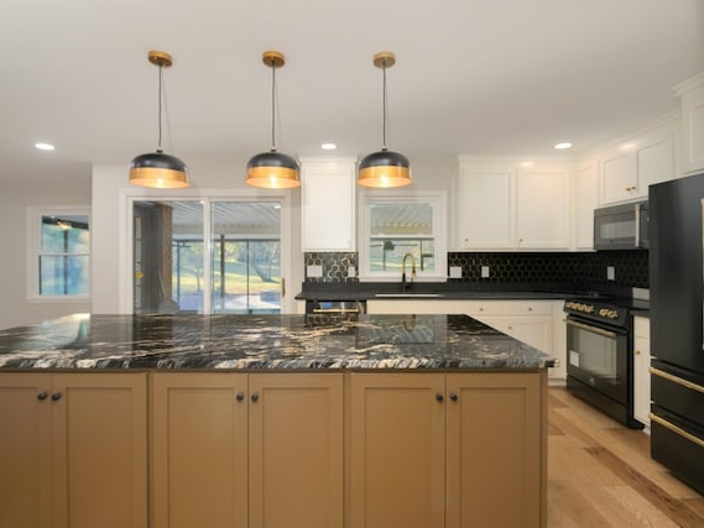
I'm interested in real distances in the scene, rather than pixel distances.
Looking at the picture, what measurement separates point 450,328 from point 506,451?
68 cm

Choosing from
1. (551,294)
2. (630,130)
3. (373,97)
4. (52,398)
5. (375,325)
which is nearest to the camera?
(52,398)

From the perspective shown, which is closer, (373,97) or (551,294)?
(373,97)

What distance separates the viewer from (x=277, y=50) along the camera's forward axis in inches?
79.3

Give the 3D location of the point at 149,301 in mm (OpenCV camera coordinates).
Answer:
(-2459, 449, 4366)

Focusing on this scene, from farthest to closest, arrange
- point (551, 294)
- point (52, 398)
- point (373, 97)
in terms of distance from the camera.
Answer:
point (551, 294) → point (373, 97) → point (52, 398)

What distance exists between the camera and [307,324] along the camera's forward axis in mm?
2099

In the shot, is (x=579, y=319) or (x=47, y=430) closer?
(x=47, y=430)

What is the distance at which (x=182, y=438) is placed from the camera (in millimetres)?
1462

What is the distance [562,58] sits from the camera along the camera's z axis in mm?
2180

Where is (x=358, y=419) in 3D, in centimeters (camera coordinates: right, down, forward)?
(2, 62, 147)

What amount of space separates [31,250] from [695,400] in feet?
24.2

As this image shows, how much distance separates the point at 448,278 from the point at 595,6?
9.50ft

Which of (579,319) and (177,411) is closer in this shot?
(177,411)

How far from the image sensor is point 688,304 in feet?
7.01

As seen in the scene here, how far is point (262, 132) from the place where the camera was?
10.8ft

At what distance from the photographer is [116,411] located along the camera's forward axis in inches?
57.2

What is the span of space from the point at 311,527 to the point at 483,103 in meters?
2.83

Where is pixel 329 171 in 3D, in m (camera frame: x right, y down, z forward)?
(-0.25, -1.01, 3.97)

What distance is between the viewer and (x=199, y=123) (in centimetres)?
305

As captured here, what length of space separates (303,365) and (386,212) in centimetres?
312

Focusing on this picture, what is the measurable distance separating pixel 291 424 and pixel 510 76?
7.88 ft

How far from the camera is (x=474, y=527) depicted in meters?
1.47
